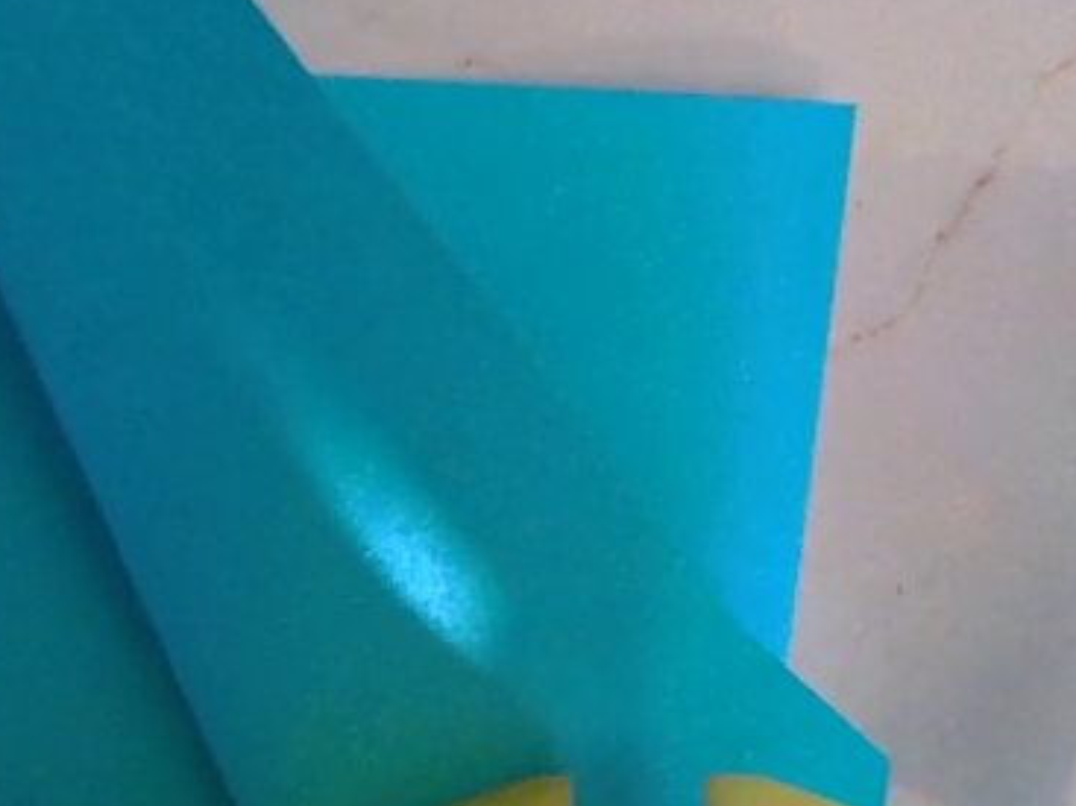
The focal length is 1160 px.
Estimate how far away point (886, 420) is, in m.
0.133
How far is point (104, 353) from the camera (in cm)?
6.1
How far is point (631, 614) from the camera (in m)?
0.093
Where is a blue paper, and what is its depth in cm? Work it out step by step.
Position in the image: (359, 508)
Endpoints: (174, 664), (532, 370)
Span in the image = √((532 − 174)² + (664 − 370)²) = 463 px
Actual span ≈ 3.0 cm
Distance from the camera = focal length × actual span / span in the image = 1160 × 3.0 / 463 = 7.5 cm
